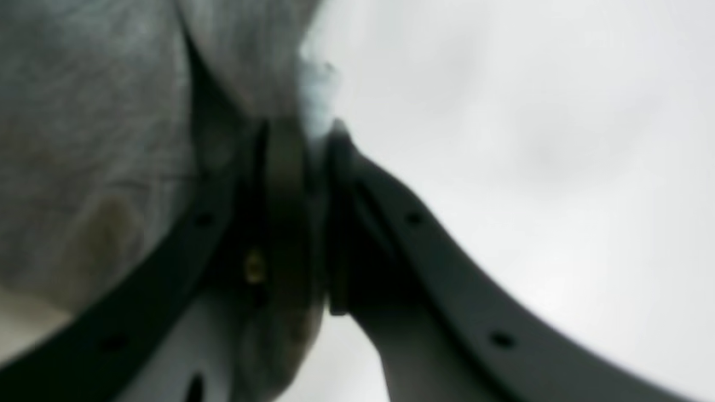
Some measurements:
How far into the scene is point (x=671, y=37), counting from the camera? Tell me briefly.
Roughly 17.0cm.
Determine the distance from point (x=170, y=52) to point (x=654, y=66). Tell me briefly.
Straight line: 16.2cm.
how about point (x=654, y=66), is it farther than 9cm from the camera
yes
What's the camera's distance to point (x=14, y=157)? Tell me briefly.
It's about 11.7cm away.
